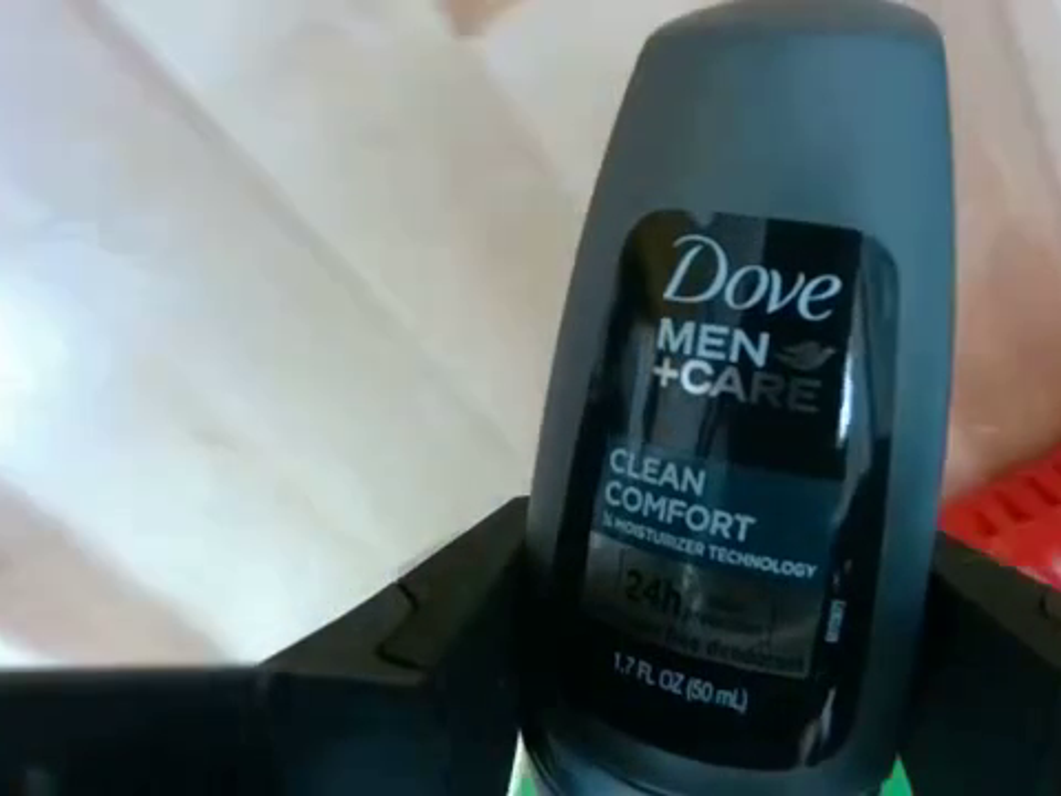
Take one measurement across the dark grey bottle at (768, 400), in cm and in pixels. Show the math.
Actual span ≈ 4.1 cm
Opposite edges: (552, 385), (944, 413)
Apparent span = sqrt((944 - 552)^2 + (413 - 385)^2) = 393 px
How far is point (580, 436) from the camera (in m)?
0.074
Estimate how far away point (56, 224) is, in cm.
12.8
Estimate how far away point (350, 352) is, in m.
0.145
